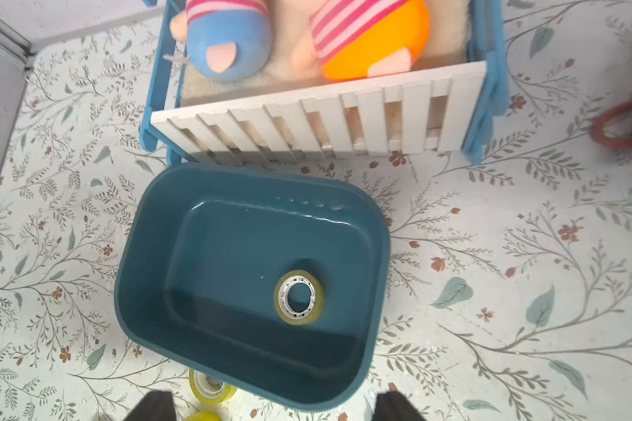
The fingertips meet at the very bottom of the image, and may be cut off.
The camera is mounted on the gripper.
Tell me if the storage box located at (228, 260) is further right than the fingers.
nope

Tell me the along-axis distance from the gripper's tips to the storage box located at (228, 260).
24.4 centimetres from the fingertips.

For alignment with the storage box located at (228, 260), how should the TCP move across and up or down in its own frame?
Shift 4.9 centimetres left and 10.8 centimetres down.

